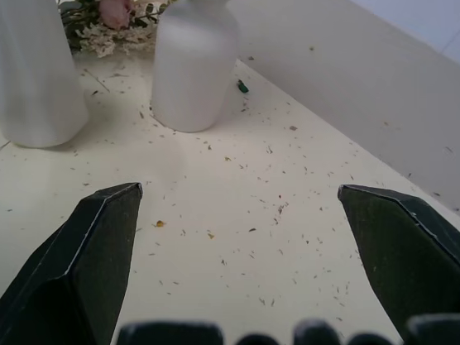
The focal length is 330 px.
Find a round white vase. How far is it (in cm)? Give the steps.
Location: (194, 55)
Endpoints: (156, 44), (238, 50)
Span in pixels = √((238 - 156)² + (50 - 44)²) = 82 px
Physical span ≈ 7.5 cm
Distance from the camera = focal length × physical span / span in pixels = 330 × 7.5 / 82 = 30.2 cm
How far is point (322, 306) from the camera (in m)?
0.263
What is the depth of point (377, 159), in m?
0.396
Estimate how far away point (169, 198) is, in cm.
29.3
